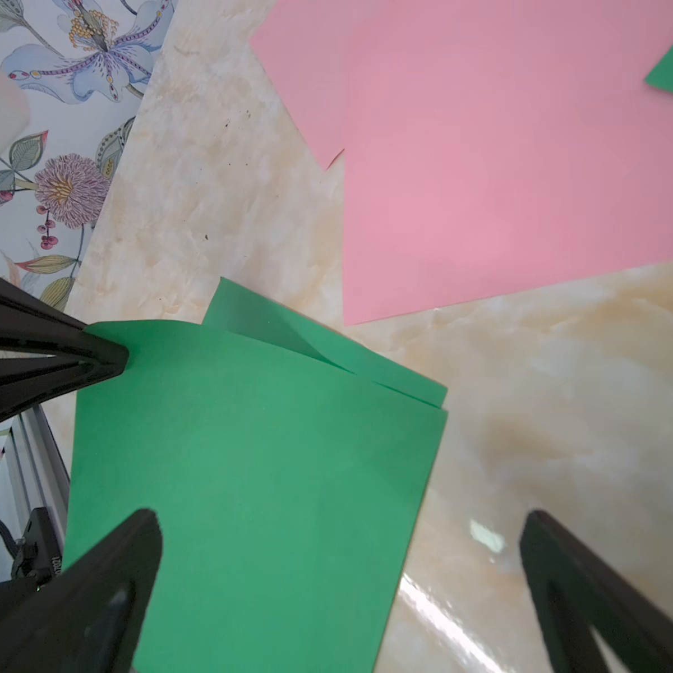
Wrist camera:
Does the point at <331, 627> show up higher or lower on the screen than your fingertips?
lower
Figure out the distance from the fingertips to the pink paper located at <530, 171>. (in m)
0.143 m
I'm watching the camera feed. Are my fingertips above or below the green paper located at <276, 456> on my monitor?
below
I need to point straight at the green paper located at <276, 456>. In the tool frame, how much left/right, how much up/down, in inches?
1.3 in to the left, 2.1 in down
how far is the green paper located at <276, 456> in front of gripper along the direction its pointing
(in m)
0.080 m
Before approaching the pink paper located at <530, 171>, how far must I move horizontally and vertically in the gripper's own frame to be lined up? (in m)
0.075 m to the right, 0.071 m up
